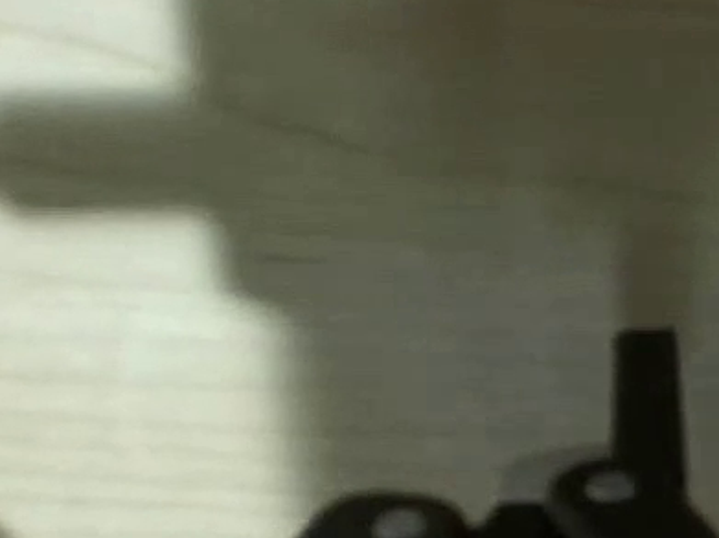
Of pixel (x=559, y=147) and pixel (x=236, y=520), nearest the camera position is pixel (x=559, y=147).
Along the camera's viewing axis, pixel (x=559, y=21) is 153 mm out.
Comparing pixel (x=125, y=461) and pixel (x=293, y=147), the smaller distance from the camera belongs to pixel (x=293, y=147).
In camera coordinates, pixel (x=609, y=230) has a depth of 164 mm.
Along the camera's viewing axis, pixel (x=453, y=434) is 182 mm out.
